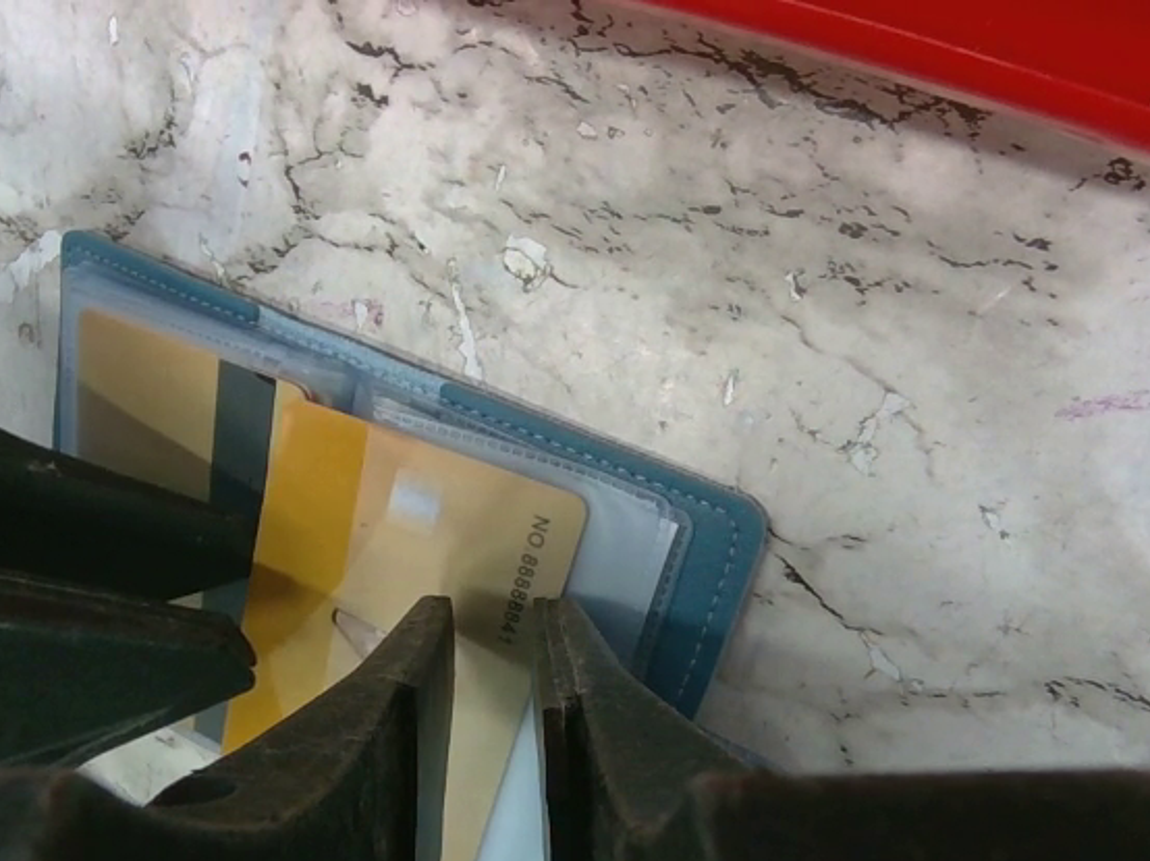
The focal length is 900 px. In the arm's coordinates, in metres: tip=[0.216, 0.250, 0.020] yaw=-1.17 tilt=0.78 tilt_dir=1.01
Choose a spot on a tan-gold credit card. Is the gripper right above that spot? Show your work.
Tan-gold credit card: at (399, 523)
Spot straight below the gripper: (510, 606)
Offset right in the image ≈ -0.021 m
Offset up in the image ≈ 0.012 m
Image right, in the arm's axes = (cos(yaw), sin(yaw)) = (cos(-1.17), sin(-1.17)) = (0.390, -0.921)
Image up, in the arm's axes = (-sin(yaw), cos(yaw)) = (0.921, 0.390)
Move = offset right * image right + offset up * image up = -0.021 * (0.390, -0.921) + 0.012 * (0.921, 0.390) = (0.003, 0.024) m
New position = tip + move = (0.216, 0.250) + (0.003, 0.024) = (0.219, 0.274) m
Distance to move = sqrt(0.003^2 + 0.024^2) = 0.024 m
Lined up (within 0.02 m)? 0.024 >= 0.02, so no
